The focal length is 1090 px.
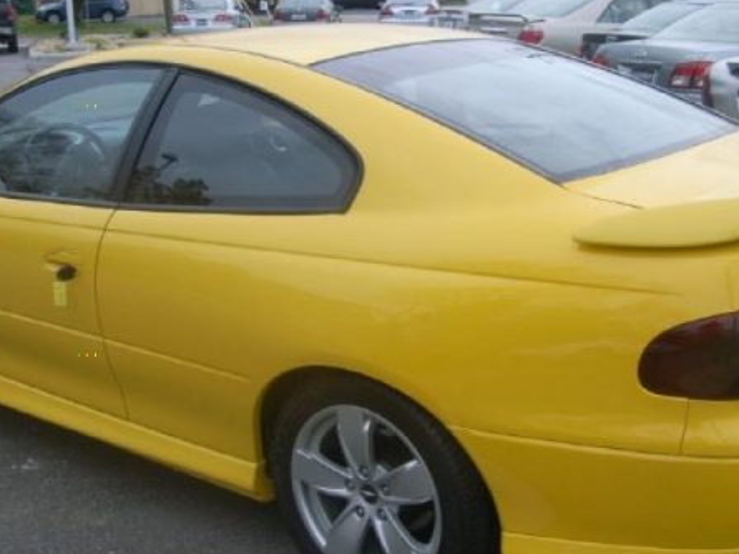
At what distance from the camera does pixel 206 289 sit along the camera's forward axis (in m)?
3.02

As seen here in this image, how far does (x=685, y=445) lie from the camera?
7.59 ft

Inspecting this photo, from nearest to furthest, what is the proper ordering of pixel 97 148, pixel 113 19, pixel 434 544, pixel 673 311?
pixel 673 311 → pixel 434 544 → pixel 97 148 → pixel 113 19

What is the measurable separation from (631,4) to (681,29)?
4.67 metres

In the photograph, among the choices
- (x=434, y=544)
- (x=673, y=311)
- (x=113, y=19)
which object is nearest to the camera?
(x=673, y=311)

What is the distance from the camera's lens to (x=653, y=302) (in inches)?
90.8

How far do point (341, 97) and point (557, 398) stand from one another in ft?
3.53

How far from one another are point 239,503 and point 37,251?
1.06 meters

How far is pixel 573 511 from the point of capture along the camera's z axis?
2.48 m

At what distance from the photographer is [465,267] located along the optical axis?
8.36 ft

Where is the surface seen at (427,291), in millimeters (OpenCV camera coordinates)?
(139, 33, 2577)

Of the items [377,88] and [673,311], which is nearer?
[673,311]

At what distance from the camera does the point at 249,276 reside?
2920mm

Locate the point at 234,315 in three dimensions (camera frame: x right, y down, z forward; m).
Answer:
(-0.36, 0.11, 2.95)

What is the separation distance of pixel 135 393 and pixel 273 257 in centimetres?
77

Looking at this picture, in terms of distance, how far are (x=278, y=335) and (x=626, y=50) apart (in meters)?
6.98

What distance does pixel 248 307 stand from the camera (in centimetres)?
291

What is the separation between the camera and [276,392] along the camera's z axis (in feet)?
9.77

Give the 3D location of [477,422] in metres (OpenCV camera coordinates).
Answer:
(0.25, 0.34, 2.52)

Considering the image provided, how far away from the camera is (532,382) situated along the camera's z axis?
243 centimetres

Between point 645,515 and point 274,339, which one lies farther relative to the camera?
point 274,339

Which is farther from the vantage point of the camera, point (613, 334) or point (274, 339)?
point (274, 339)

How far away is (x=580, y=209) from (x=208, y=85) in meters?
1.29
